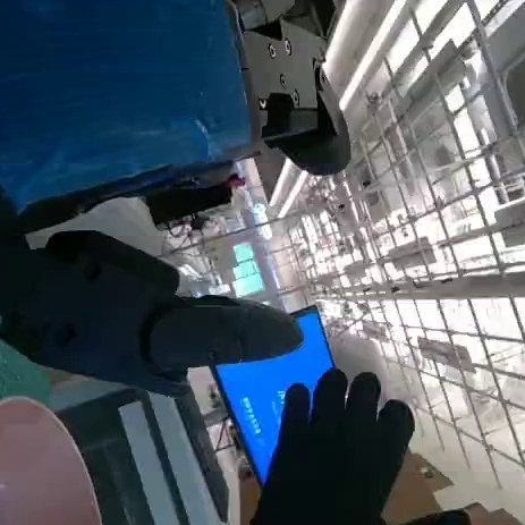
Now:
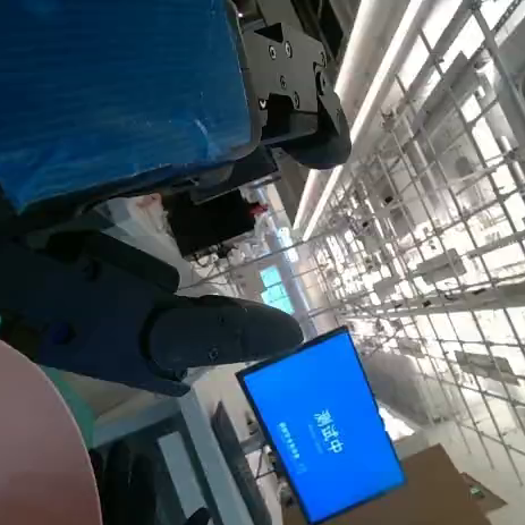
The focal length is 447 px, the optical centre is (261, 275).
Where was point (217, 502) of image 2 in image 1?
[175, 475]
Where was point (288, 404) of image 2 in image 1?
[253, 380]
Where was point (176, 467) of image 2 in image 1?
[135, 437]
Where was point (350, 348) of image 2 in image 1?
[319, 328]
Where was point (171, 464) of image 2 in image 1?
[131, 434]
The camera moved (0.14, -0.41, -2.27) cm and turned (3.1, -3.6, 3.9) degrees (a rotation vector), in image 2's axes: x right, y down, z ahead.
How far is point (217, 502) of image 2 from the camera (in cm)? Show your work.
Match in image 1: (175, 475)
Lens distortion: small
Without the rotation = (175, 475) rotated by (-3.1, 3.6, -3.9) degrees = (217, 507)
Shift in y = 507 − 502 = 5 px, too small to triangulate
Depth ≈ 109.1 cm
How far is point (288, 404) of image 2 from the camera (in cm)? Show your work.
Match in image 1: (253, 380)
Lens distortion: small
Without the rotation = (253, 380) rotated by (-3.1, 3.6, -3.9) degrees = (289, 405)
Shift in x = 289 − 288 = 1 px, too small to triangulate
Depth ≈ 133.3 cm
